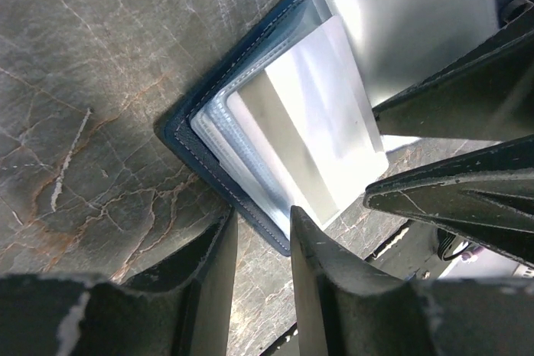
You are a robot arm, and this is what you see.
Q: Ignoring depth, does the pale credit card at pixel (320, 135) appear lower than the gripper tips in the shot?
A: no
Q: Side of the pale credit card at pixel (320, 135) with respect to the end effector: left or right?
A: right
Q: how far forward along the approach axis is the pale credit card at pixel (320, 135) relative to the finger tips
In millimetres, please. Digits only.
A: 23
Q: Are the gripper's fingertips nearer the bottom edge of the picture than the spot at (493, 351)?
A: no
